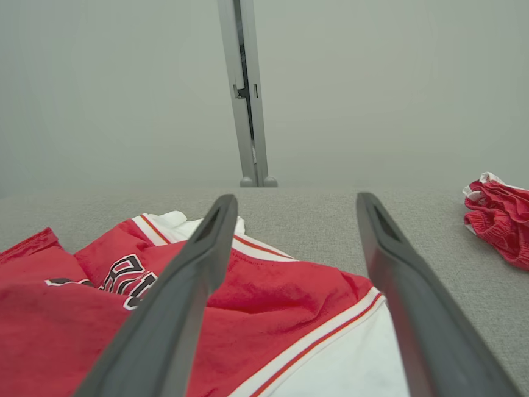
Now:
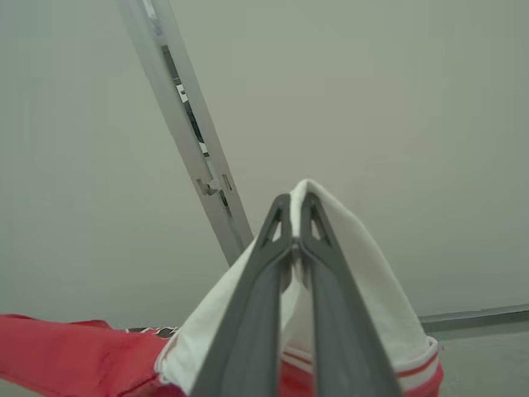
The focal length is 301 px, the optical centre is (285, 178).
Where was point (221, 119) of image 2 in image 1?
[263, 39]
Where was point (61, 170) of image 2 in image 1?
[123, 58]
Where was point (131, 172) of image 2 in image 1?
[182, 70]
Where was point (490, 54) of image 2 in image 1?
[457, 28]
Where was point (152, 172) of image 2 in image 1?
[198, 72]
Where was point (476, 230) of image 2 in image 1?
[427, 158]
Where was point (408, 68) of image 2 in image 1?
[402, 27]
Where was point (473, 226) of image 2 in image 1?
[425, 155]
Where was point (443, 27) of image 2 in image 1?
[431, 3]
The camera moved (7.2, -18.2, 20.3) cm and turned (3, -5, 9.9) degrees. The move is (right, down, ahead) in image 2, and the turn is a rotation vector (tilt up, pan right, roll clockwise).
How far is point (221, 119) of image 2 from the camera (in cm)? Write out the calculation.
Same point in image 1: (263, 39)
Lens distortion: small
With the camera's turn undone = (263, 39) rotated by (-3, 5, -9.9) degrees = (268, 62)
Parallax in y = 62 − 119 = -57 px
Pixels from centre = 62 − 178 = -116 px
Depth = (focal length × move down − pixels from centre × move ahead) / parallax = (301 × (-18.2) − (-116) × 20.3) / (-57) = (-5478.2 − (-2354.8)) / (-57) = -3123.4 / (-57) = 54.8 cm
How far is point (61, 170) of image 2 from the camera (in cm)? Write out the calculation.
Same point in image 1: (123, 58)
Lens distortion: small
With the camera's turn undone = (123, 58) rotated by (-3, 5, -9.9) degrees = (142, 106)
Parallax in x = 142 − 61 = 81 px
Pixels from centre = 142 − 285 = -143 px
Depth = (focal length × move right − pixels from centre × move ahead) / parallax = (301 × 7.2 − (-143) × 20.3) / 81 = (2167.2 − (-2902.9)) / 81 = 5070.1 / 81 = 62.6 cm
